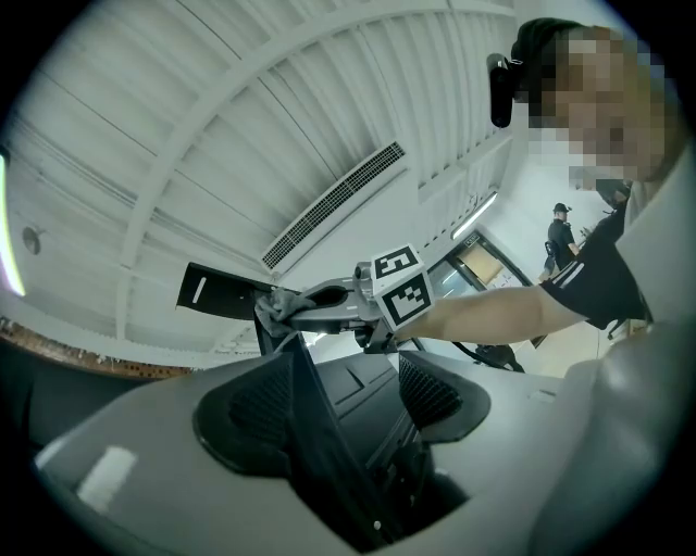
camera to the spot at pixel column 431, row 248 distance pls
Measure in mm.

Approximately 3208 millimeters

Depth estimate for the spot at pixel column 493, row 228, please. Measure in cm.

Approximately 271.7 centimeters

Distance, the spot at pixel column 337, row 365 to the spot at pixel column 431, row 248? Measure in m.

Approximately 3.419 meters

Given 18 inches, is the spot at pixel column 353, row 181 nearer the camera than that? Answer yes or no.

No

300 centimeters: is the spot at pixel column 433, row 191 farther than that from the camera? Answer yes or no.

No

